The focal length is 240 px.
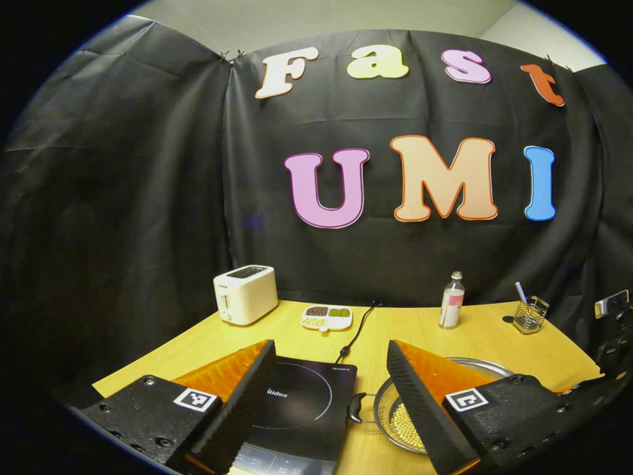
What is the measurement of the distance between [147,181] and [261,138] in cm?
46.3

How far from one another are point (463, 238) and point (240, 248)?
829mm

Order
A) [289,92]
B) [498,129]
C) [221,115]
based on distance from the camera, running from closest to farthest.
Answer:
[498,129], [289,92], [221,115]

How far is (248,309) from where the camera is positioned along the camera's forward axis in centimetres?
65.3

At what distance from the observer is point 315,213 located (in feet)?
2.64

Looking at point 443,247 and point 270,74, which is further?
point 270,74

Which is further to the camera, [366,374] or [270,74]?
[270,74]

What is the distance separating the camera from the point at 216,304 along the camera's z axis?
865 mm

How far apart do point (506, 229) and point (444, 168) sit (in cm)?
30.8

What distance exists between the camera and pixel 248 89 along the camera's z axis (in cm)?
80.5

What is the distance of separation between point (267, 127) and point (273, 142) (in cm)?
8.2

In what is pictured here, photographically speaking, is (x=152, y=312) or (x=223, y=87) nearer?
(x=152, y=312)

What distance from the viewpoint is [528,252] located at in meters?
0.56

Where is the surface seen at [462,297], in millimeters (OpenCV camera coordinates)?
(399, 189, 542)

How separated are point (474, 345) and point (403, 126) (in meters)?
0.75

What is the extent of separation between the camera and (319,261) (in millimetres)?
836

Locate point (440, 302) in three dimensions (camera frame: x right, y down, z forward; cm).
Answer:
(42.5, 25.7, 70.8)

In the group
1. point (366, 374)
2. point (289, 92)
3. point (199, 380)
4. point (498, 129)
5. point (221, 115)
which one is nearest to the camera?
point (199, 380)

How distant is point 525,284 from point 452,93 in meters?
0.79

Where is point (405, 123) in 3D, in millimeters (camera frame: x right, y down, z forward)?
(273, -410, 626)

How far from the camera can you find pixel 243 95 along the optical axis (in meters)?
0.82

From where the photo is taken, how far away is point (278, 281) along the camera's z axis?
3.021ft

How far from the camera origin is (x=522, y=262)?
0.58m
